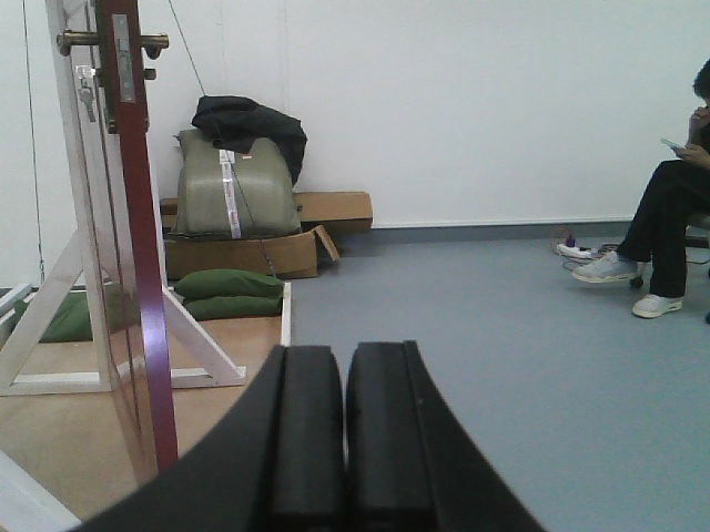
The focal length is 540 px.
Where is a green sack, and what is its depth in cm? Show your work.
Location: (205, 283)
Opposite edges: (175, 285), (283, 282)
Size in the image = sqrt((283 - 175)^2 + (285 - 282)^2) = 108 px
Physical size ≈ 44.8 cm
Distance = focal length * physical size / size in the image = 540 * 44.8 / 108 = 224.0 cm
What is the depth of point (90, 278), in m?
1.696
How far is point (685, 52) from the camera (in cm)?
317.7
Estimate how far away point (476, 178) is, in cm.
331.7
